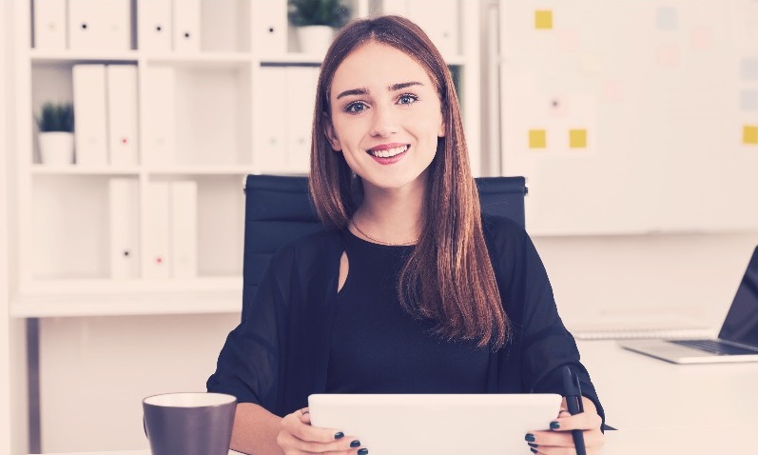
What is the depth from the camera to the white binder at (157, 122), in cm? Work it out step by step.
Edge pixels: (157, 66), (157, 165)
True span across the view ≈ 31.5 cm
Span in pixels = 165 - 66 = 99 px
Focal length ≈ 850 px
Depth = focal length × true span / span in pixels = 850 × 31.5 / 99 = 270.5 cm
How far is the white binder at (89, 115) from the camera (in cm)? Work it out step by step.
Edge pixels: (88, 64), (91, 165)
True span across the view ≈ 31.5 cm
Span in pixels = √((91 - 88)² + (165 - 64)²) = 101 px
Depth = focal length × true span / span in pixels = 850 × 31.5 / 101 = 265.1 cm
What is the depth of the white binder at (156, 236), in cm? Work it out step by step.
Edge pixels: (156, 181), (156, 278)
True span across the view ≈ 30.6 cm
Span in pixels = 278 - 181 = 97 px
Depth = focal length × true span / span in pixels = 850 × 30.6 / 97 = 268.1 cm
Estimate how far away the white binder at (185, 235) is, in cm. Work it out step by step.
Edge pixels: (184, 181), (184, 278)
True span across the view ≈ 31.0 cm
Span in pixels = 278 - 181 = 97 px
Depth = focal length × true span / span in pixels = 850 × 31.0 / 97 = 271.6 cm
